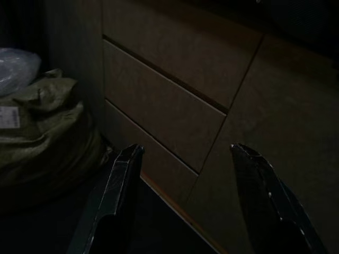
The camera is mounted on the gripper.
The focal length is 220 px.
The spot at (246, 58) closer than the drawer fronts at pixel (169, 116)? yes
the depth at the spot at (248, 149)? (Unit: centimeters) 10.0 centimeters
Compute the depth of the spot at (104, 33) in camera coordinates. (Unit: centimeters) 66.5 centimeters
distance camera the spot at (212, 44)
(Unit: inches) 17.4 inches
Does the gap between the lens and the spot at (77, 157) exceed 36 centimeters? yes
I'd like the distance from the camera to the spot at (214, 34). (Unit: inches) 17.0 inches
